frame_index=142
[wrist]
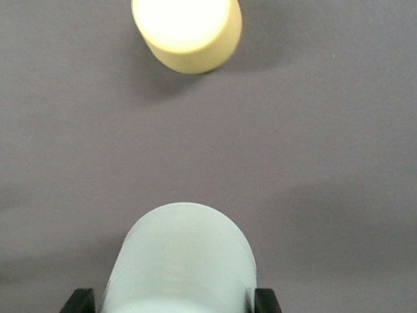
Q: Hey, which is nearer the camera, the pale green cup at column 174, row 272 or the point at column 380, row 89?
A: pale green cup at column 174, row 272
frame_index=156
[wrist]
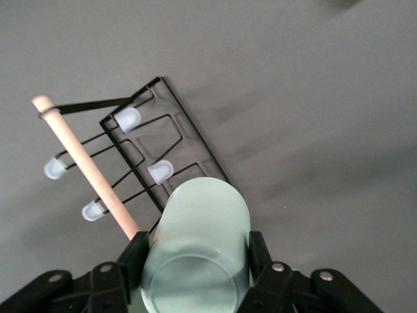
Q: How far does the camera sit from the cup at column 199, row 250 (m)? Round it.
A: 0.12
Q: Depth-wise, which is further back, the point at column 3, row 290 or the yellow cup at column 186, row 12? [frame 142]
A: point at column 3, row 290
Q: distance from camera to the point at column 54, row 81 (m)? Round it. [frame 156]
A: 0.42
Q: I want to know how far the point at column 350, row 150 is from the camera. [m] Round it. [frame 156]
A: 0.37
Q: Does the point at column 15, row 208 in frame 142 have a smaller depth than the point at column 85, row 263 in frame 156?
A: Yes
